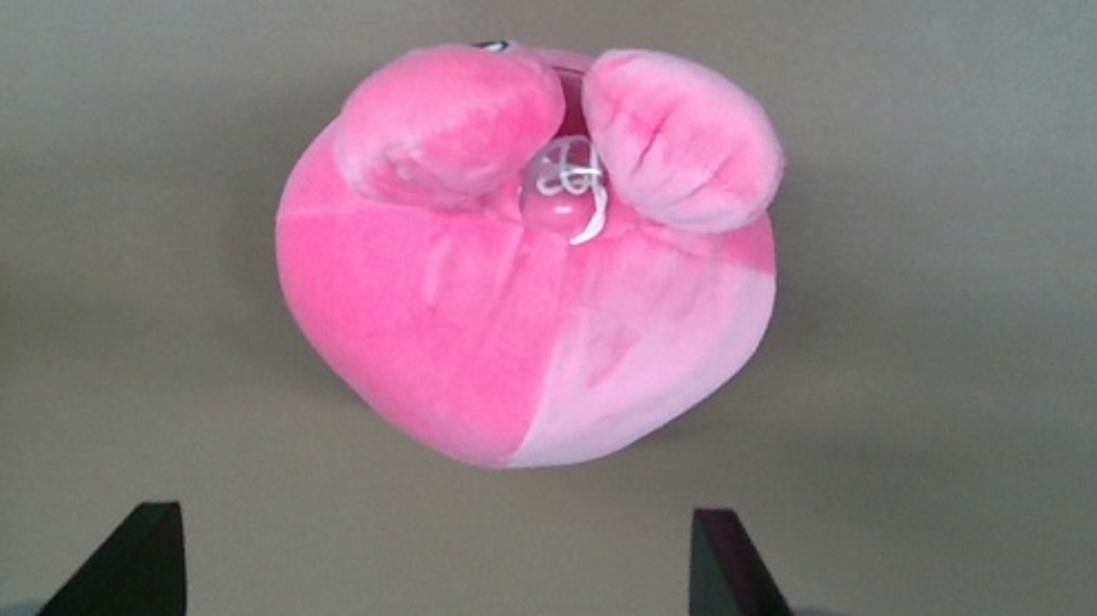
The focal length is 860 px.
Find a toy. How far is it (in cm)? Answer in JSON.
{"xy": [526, 247], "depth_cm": 24.0}
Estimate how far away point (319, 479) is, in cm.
41.6
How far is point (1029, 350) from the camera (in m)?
0.389
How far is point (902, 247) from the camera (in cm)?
38.5
